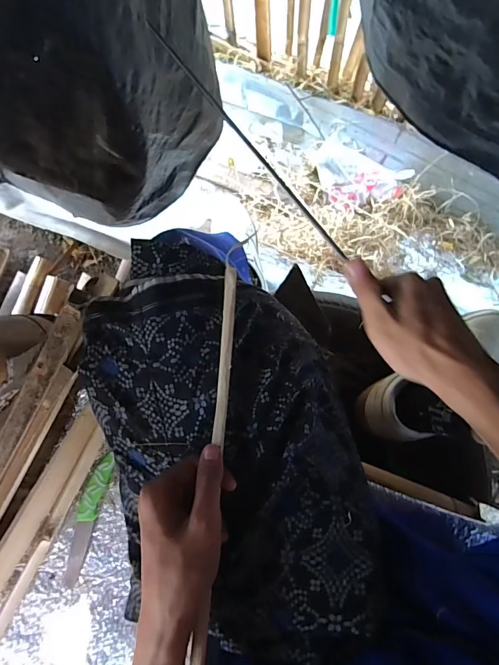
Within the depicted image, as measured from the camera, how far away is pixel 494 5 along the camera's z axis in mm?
341

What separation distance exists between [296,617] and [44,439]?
326 millimetres

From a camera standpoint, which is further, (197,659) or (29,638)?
(29,638)

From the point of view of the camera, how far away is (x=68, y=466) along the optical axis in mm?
453

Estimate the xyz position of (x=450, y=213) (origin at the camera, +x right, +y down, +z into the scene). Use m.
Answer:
(0.508, -0.302, 0.986)

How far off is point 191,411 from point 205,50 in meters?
0.501

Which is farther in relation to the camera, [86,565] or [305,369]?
[86,565]

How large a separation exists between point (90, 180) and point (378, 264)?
656 mm

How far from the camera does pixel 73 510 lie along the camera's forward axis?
18.44 inches

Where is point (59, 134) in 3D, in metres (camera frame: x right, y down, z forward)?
(-0.238, -0.249, 0.489)

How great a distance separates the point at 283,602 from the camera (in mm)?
304

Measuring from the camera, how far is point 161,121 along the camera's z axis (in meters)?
0.536

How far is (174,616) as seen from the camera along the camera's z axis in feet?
0.835

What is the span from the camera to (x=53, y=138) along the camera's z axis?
1.631ft

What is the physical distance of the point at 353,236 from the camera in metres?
0.955

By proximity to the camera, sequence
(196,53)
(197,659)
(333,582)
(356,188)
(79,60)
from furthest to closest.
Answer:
(356,188) > (196,53) > (79,60) > (333,582) > (197,659)

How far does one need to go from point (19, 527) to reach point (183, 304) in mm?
325

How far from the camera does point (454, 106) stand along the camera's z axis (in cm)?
47.6

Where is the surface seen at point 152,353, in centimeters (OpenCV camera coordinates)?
(-8.6, 1.9, 34.7)

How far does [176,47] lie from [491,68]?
1.156 ft

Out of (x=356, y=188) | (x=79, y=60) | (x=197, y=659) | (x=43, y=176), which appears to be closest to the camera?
(x=197, y=659)

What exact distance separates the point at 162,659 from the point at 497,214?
1.116 m

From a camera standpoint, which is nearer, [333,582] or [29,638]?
[333,582]
